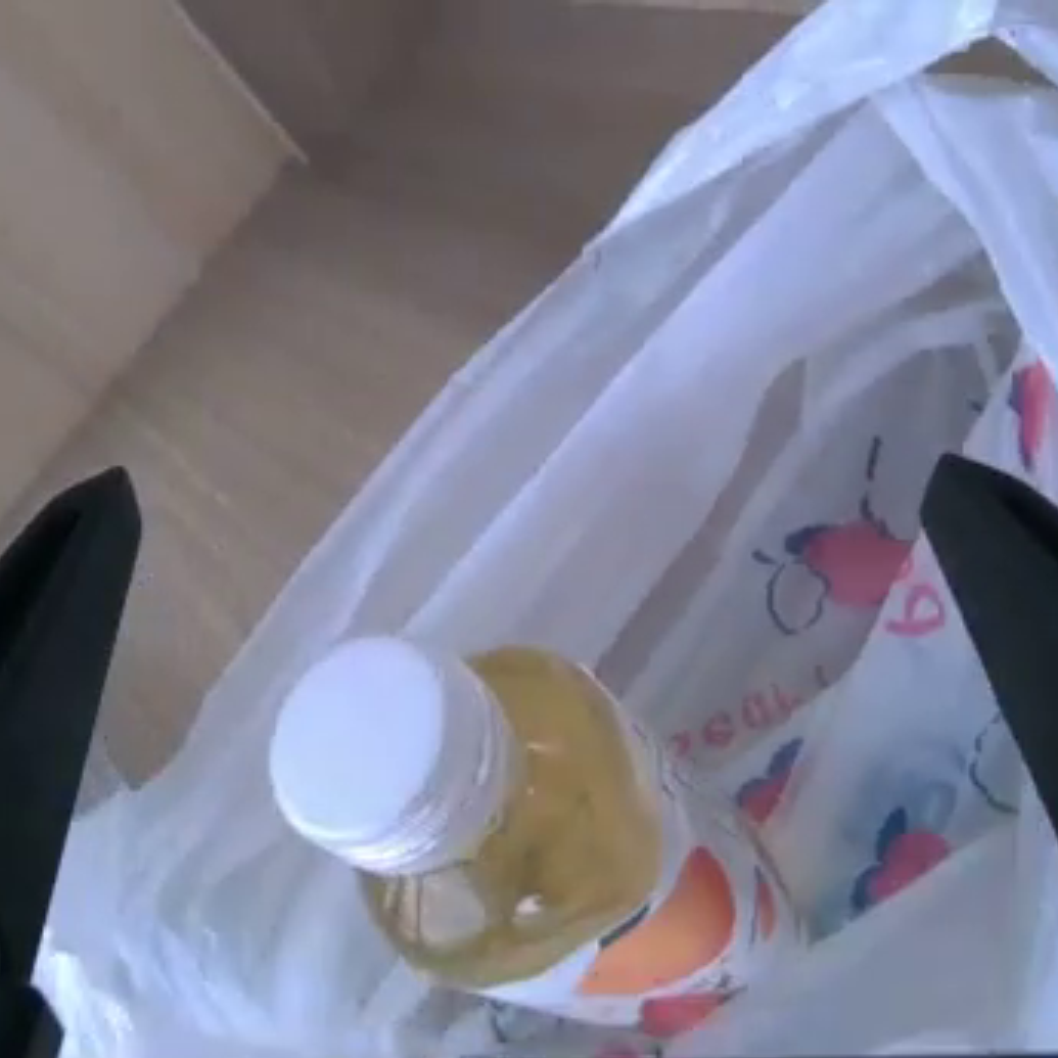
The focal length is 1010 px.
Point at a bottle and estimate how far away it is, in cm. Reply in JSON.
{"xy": [565, 878], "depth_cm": 18.8}
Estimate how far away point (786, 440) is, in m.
0.33
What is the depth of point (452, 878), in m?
0.19
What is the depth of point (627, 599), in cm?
33.4
